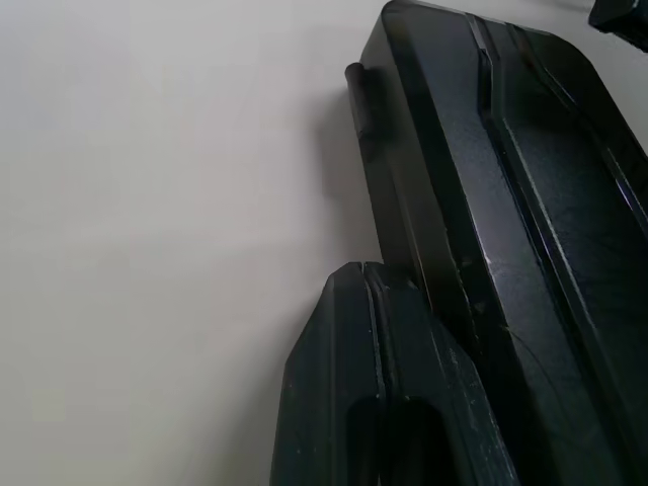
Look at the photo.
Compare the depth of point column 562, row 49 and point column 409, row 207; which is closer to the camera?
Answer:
point column 409, row 207
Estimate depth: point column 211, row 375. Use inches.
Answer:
3.3 inches
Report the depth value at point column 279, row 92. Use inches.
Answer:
4.9 inches
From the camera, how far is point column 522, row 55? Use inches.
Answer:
4.6 inches
